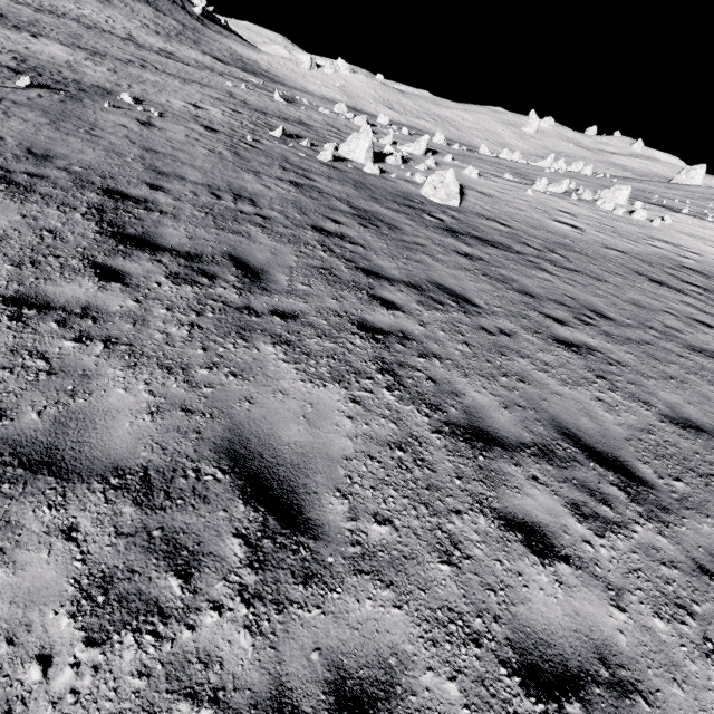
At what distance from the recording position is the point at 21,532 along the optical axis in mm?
2270

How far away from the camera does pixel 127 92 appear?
16219 millimetres

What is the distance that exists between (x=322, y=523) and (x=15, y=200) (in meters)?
6.99

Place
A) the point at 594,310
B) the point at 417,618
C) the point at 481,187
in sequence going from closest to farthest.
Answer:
the point at 417,618 → the point at 594,310 → the point at 481,187

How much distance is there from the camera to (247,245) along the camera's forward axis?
261 inches

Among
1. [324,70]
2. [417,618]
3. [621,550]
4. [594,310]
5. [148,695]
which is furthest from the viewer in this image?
[324,70]

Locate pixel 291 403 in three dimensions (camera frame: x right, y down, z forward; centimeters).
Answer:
(-69, 49, 378)

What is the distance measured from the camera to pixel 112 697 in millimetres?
1824

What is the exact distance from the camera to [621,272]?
12633 mm

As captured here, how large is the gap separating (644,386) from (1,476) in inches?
335

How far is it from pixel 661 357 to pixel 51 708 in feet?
32.9

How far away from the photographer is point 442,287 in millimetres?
7602

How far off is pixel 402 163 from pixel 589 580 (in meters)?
22.5

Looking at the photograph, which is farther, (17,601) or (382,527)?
(382,527)

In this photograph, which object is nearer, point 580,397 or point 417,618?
point 417,618

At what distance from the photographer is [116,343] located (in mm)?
3797

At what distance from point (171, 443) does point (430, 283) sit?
235 inches

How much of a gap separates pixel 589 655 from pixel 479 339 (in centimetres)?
432

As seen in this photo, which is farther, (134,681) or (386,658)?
(386,658)

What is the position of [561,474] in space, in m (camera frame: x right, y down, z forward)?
(2.31, 1.33, 4.03)

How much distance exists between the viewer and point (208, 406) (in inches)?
136

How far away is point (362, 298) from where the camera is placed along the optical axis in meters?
6.18

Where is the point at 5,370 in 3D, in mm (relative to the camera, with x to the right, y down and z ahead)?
(-3121, 124, 3166)
